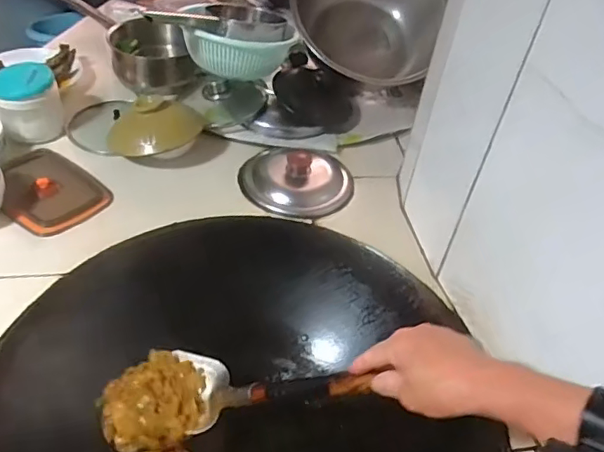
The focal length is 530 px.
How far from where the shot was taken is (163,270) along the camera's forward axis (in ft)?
2.523

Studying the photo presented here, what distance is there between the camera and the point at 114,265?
73.4 cm

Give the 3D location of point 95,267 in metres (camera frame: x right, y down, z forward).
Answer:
(-0.280, 0.057, 0.719)

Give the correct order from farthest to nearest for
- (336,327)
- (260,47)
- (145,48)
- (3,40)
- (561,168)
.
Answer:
(3,40) > (145,48) > (260,47) > (336,327) > (561,168)

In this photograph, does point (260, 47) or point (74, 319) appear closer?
point (74, 319)

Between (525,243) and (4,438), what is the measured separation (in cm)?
58.8

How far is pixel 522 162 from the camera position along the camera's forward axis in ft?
1.808

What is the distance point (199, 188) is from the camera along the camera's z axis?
32.96 inches

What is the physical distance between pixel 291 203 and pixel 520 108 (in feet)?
1.354

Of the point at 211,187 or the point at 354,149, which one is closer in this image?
the point at 211,187

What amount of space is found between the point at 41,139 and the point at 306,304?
1.728 feet

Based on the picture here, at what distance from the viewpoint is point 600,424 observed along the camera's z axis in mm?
325

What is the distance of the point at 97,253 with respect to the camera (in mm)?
728

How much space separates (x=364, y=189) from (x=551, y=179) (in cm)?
52.4

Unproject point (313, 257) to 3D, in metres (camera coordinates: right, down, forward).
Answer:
(0.018, 0.048, 0.807)

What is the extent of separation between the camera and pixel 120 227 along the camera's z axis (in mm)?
768

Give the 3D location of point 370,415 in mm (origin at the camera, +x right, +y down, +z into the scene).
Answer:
(89, 248, 692)

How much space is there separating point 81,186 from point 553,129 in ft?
2.161

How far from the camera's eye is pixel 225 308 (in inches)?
31.24

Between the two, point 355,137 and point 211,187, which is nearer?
point 211,187

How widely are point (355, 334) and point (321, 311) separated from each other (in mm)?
61

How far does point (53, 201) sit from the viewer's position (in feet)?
2.587

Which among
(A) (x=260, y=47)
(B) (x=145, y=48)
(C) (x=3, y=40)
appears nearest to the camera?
(A) (x=260, y=47)
